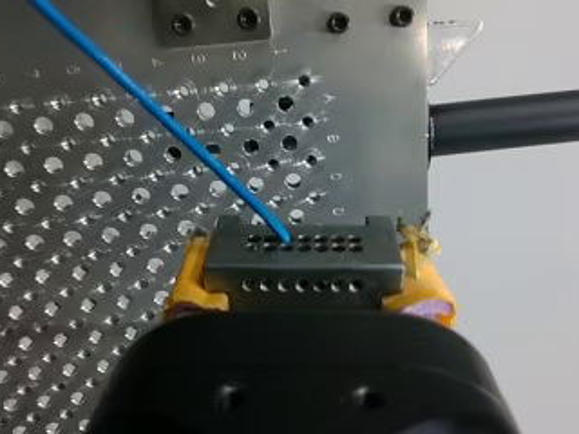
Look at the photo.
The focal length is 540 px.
1. What's the depth to the spot at (x=339, y=85)?
about 295 mm
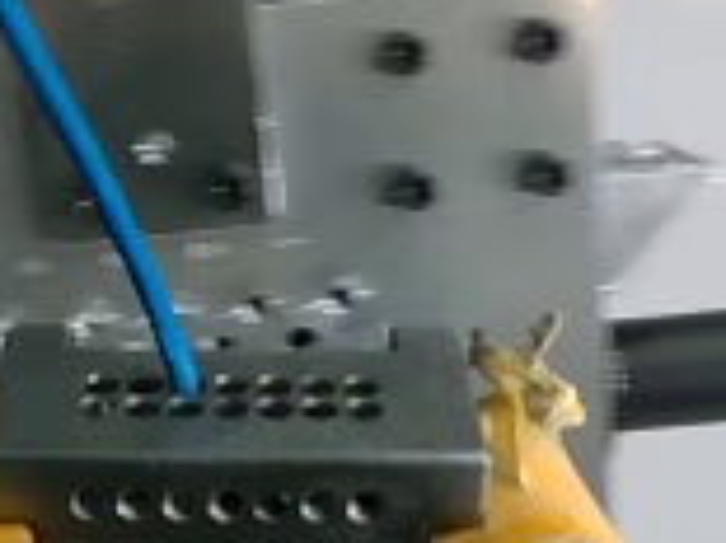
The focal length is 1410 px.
2. What's the depth to the connector at (x=222, y=447)?
about 119 mm
